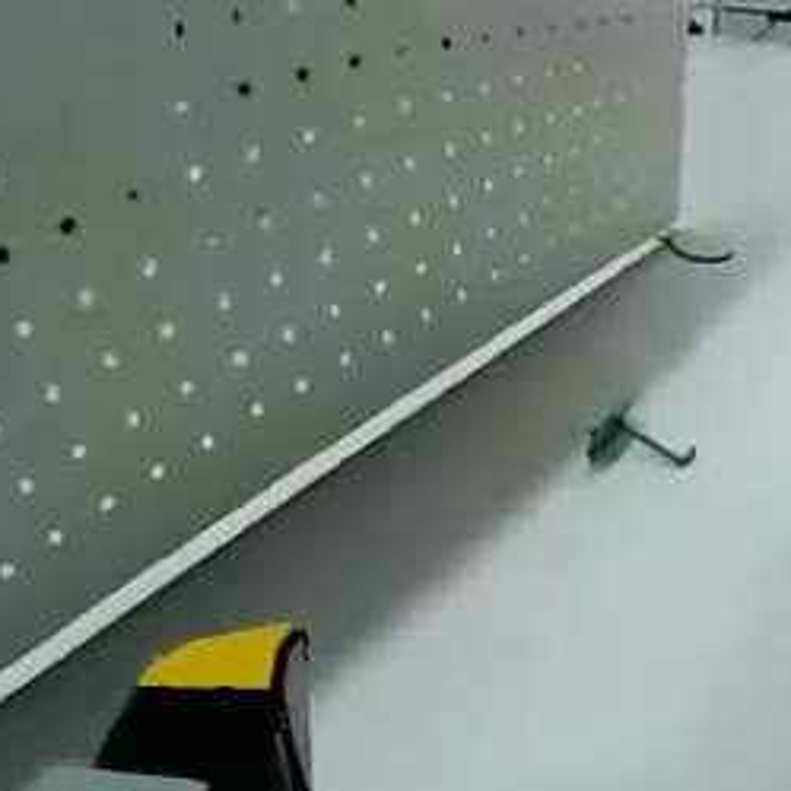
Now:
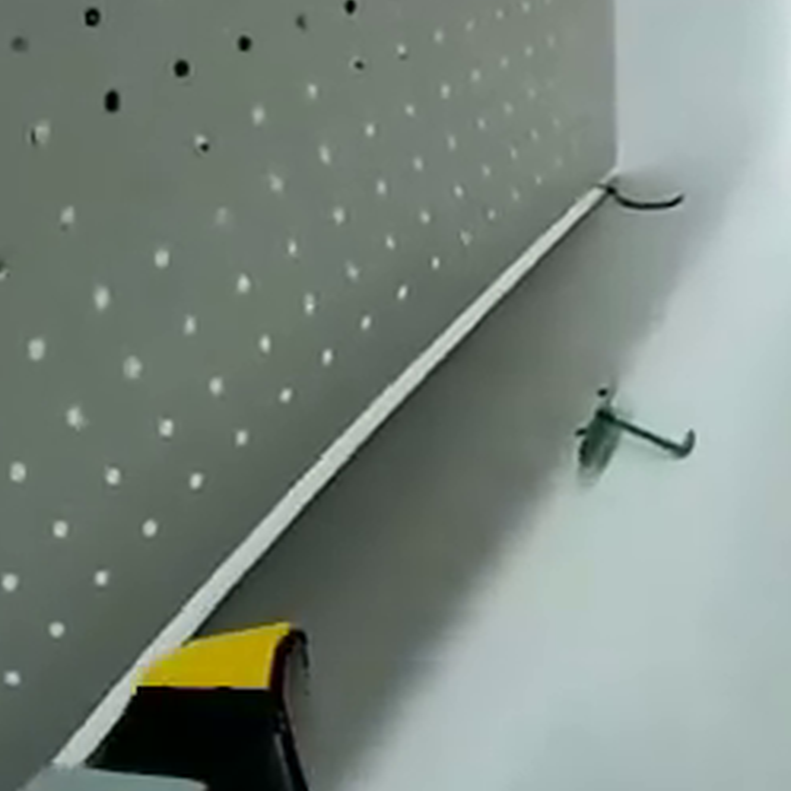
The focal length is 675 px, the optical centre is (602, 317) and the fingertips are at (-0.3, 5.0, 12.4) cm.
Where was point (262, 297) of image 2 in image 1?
[292, 294]
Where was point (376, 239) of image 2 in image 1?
[409, 261]
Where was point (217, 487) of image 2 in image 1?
[228, 448]
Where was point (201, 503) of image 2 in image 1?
[210, 459]
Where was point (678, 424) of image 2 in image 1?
[683, 438]
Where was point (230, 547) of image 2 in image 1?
[230, 505]
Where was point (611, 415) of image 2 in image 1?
[624, 424]
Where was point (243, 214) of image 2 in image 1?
[282, 222]
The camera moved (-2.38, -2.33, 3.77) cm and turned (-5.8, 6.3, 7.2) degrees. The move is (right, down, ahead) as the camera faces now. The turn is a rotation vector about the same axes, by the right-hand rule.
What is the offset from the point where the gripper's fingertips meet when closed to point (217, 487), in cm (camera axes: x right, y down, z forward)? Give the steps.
Same point in image 1: (228, 448)
Lens distortion: too large to triangulate
Depth ≈ 21.2 cm
Right of the camera ≈ -14.1 cm
Down from the camera ≈ 6.2 cm
From the fingertips = (right, down, depth) - fingertips = (-14.1, 6.2, 21.2) - (-0.3, 5.0, 12.4) = (-13.8, 1.2, 8.8) cm
Between the fingers? no
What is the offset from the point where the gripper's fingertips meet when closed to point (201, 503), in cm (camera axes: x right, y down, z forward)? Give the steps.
Same point in image 1: (210, 459)
Lens distortion: too large to triangulate
Depth ≈ 20.6 cm
Right of the camera ≈ -14.5 cm
Down from the camera ≈ 6.7 cm
From the fingertips = (right, down, depth) - fingertips = (-14.5, 6.7, 20.6) - (-0.3, 5.0, 12.4) = (-14.2, 1.7, 8.2) cm
Between the fingers? no
